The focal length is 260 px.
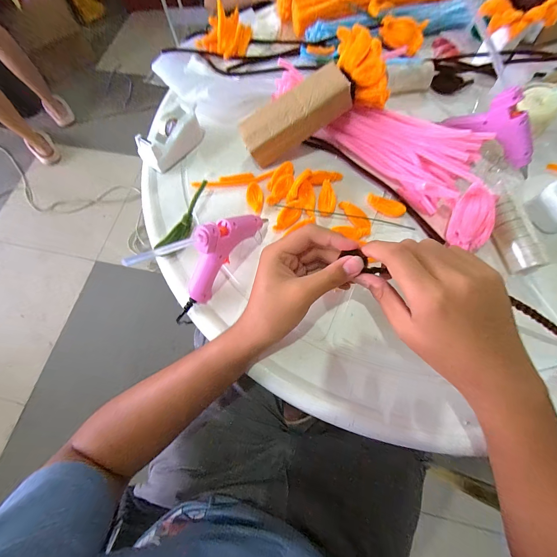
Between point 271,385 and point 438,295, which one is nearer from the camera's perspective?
point 438,295

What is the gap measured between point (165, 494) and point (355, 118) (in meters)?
0.60

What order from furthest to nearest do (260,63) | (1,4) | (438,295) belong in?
(1,4) → (260,63) → (438,295)

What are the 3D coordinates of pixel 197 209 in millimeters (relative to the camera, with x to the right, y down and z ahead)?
(-120, -102, 393)

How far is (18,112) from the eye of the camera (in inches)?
48.00

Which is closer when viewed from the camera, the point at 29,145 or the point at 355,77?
the point at 355,77

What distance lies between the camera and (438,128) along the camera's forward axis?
359 millimetres

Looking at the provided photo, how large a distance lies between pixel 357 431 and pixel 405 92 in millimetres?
522

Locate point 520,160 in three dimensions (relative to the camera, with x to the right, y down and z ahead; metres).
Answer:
(0.329, -0.161, 0.359)

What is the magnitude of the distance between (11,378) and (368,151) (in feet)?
5.50

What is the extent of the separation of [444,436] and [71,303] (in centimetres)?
148.0

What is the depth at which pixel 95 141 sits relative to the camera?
1.46m

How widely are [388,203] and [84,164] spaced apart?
170.5 cm

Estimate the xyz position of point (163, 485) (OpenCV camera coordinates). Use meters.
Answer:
(-0.162, 0.292, 0.373)

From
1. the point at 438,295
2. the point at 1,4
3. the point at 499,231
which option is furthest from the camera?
the point at 1,4

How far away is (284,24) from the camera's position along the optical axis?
1.679ft

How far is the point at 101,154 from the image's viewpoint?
58.82 inches

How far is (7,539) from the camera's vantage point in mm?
198

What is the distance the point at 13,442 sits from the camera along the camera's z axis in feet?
3.09

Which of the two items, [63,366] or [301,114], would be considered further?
[63,366]

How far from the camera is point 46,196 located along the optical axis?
130.8cm

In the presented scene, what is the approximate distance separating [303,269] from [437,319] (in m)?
0.13

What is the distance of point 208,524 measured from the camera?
0.30 m
